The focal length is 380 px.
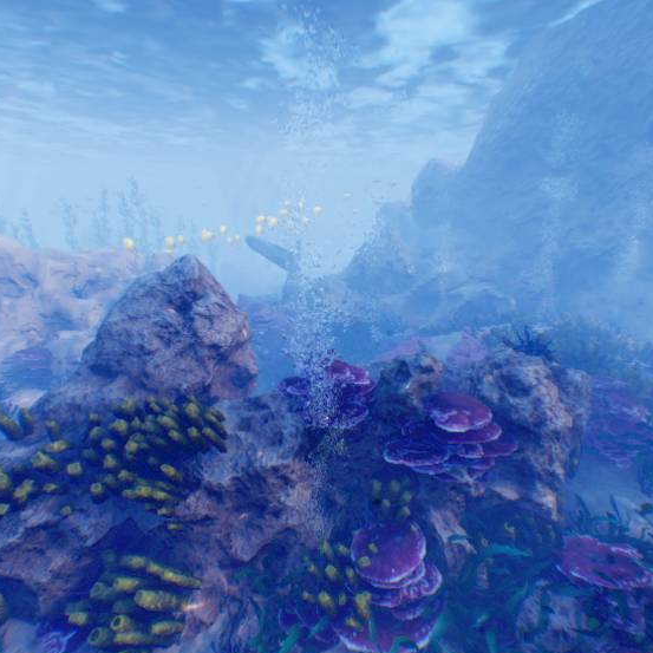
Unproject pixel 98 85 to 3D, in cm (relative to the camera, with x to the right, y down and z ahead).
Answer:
(-1302, -1377, 2210)

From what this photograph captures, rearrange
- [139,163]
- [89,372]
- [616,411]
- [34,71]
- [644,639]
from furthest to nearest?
[139,163] → [34,71] → [616,411] → [89,372] → [644,639]

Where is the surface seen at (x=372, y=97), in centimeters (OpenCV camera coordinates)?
(296, -1454, 2415)

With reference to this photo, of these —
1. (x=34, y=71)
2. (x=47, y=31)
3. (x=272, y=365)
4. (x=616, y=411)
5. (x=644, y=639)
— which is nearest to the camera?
(x=644, y=639)

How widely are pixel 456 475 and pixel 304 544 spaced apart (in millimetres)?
2279

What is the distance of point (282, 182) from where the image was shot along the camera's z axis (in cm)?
4814

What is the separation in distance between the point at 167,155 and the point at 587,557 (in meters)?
53.1

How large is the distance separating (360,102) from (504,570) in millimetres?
27126

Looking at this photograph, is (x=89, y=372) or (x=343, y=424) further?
(x=89, y=372)

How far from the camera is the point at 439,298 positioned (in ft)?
56.6

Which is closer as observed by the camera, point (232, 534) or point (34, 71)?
point (232, 534)

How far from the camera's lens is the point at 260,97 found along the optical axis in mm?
24195

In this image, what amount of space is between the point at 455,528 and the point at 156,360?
5.02 meters

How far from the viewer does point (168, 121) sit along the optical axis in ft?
98.8

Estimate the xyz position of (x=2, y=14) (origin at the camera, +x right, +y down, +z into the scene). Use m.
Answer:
(-12.02, -11.59, 14.48)

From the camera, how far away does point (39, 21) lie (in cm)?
1498

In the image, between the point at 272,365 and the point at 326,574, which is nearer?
the point at 326,574

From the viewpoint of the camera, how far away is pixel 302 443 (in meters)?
5.11

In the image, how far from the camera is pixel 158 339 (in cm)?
599

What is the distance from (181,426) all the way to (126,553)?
1977mm

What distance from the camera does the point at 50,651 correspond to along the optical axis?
427 centimetres

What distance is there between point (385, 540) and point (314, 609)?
1180 millimetres

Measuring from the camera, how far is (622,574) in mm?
4411
